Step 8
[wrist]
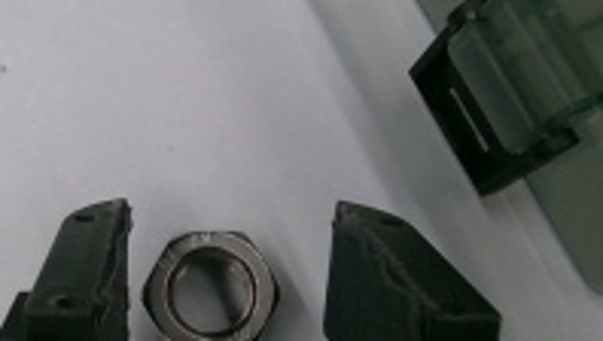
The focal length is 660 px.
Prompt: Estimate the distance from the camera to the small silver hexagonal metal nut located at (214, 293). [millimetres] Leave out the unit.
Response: 117

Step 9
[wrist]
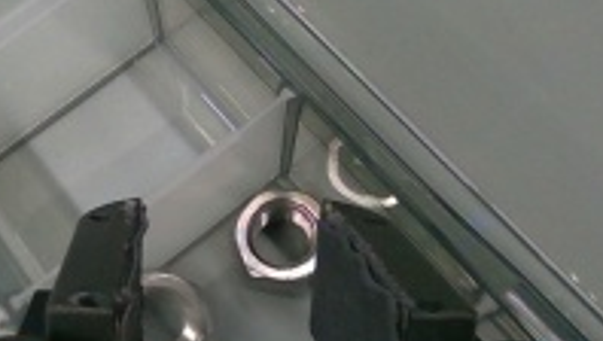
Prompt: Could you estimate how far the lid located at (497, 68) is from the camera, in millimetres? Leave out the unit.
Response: 172

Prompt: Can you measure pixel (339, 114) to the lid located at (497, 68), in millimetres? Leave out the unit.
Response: 59

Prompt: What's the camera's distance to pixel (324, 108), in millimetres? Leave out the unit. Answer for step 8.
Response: 131

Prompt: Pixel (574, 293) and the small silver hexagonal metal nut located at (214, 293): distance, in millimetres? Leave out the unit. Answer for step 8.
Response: 63

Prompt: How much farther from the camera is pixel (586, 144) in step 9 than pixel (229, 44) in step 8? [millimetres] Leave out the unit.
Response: 34

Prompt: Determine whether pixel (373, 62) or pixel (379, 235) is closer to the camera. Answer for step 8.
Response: pixel (379, 235)

